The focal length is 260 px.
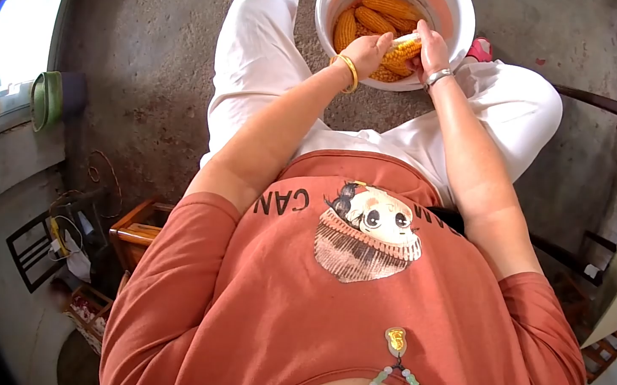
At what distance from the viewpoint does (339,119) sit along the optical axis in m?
0.802

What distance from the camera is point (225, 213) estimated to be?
0.256m

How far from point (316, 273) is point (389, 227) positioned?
0.265ft

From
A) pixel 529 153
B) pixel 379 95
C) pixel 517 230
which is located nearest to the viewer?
pixel 517 230

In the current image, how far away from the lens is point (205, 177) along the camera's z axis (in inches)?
11.01

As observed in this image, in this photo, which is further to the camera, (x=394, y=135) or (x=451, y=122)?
(x=394, y=135)

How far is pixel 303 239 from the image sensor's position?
207mm

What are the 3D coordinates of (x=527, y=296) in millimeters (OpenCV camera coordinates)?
(203, 106, 170)

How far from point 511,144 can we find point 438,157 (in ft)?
0.410

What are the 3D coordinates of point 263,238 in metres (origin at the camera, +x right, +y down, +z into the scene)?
(-0.036, 0.037, 0.205)

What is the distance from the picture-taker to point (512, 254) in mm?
219

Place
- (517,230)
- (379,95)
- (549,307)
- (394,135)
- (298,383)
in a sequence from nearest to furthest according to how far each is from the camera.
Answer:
(298,383) < (549,307) < (517,230) < (394,135) < (379,95)

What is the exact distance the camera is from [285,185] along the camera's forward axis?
0.906ft

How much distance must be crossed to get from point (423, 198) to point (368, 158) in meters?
0.091

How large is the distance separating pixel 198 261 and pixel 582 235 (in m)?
1.753

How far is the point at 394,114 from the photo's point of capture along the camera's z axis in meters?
0.767

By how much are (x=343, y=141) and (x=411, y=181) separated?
109 mm

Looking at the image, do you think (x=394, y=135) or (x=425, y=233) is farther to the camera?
(x=394, y=135)

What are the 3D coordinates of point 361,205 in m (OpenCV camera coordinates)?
(0.050, 0.013, 0.243)

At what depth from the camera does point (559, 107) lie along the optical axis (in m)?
0.266

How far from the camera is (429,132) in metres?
0.400

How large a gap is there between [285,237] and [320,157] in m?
0.146

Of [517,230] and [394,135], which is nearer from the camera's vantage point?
[517,230]
